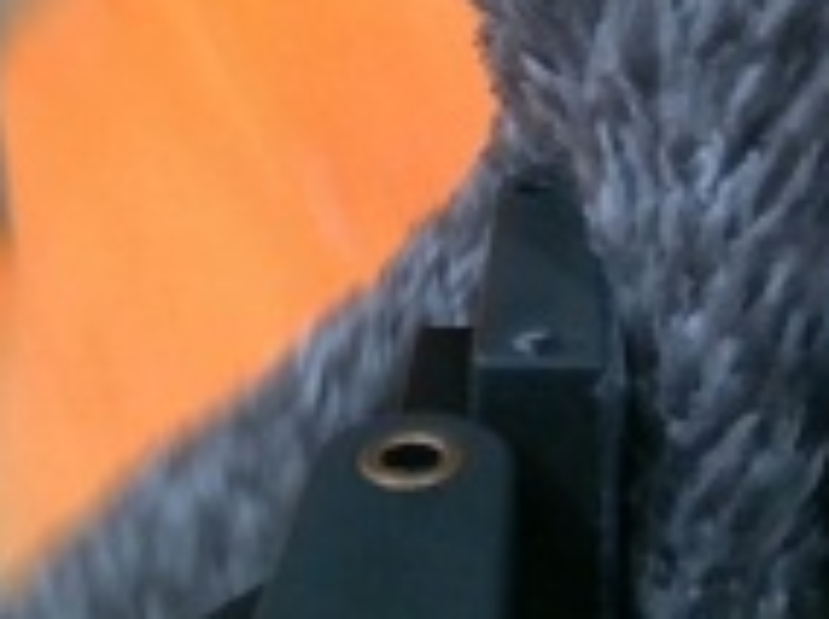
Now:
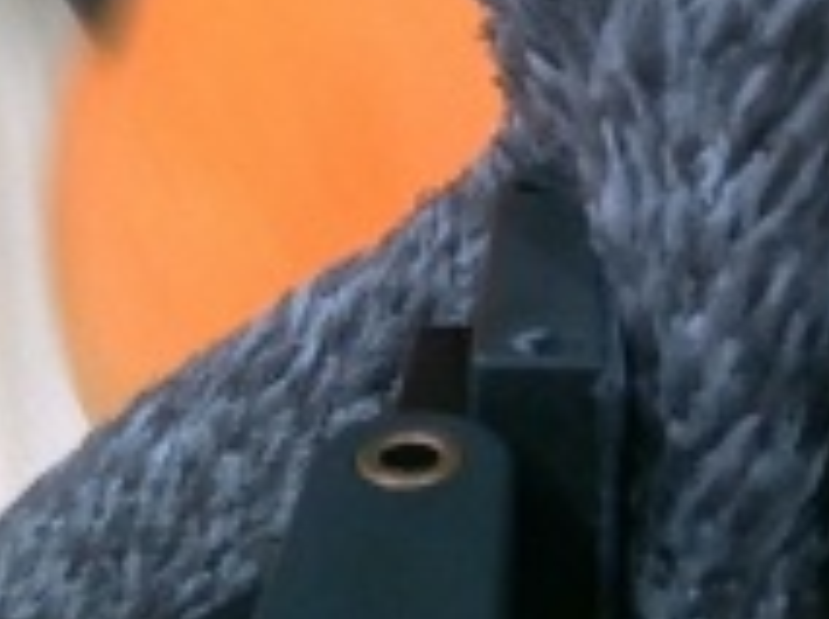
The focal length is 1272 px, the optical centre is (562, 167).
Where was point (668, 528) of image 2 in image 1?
moved
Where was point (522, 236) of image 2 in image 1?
on the gripper
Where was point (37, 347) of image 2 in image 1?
out of view
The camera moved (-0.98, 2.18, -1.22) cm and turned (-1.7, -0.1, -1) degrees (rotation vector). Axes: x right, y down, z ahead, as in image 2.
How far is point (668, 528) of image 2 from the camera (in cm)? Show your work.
Same point in image 1: it moved, so can't triangulate
Depth ~ 7.6 cm
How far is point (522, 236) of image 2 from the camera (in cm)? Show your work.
Same point in image 1: it moves with the camera, so can't triangulate
Depth ~ 8.7 cm
